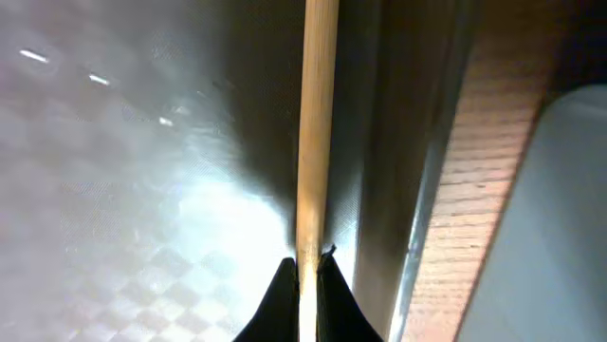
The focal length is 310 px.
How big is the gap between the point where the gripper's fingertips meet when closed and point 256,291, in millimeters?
30

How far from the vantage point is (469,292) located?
0.363 feet

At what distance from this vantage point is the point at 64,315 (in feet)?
0.43

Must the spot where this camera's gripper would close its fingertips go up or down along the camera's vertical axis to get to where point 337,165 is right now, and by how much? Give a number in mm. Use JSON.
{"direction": "up", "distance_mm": 36}

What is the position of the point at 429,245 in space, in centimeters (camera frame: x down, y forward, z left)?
(2.5, 10.1, -4.2)

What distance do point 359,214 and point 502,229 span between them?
0.144ft

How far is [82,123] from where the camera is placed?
0.283 feet

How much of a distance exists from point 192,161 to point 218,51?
3.3 cm

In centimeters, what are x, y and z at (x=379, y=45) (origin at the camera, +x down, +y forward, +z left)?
(-2.9, 7.1, -1.8)

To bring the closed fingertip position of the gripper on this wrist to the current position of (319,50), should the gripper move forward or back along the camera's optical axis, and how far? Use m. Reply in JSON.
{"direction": "back", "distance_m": 0.023}

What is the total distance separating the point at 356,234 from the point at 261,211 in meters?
0.03

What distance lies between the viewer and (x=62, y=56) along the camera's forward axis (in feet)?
0.25

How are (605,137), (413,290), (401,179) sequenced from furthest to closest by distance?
(413,290) > (401,179) > (605,137)

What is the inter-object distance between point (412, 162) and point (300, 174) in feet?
0.10

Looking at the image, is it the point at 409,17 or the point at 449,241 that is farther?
the point at 449,241

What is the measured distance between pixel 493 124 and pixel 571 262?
37 mm

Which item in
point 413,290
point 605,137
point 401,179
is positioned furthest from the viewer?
point 413,290

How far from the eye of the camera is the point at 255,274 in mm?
112

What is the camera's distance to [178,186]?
0.311 feet

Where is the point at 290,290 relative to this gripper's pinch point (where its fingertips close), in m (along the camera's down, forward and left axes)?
(-0.007, -0.024, 0.002)

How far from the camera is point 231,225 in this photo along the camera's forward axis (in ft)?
0.33

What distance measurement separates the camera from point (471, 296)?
0.367 feet

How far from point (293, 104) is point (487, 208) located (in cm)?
6.6

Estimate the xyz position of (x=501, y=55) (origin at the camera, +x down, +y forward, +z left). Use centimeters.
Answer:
(-2.6, 7.1, -4.7)

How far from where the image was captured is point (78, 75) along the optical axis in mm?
79

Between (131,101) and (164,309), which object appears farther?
(164,309)
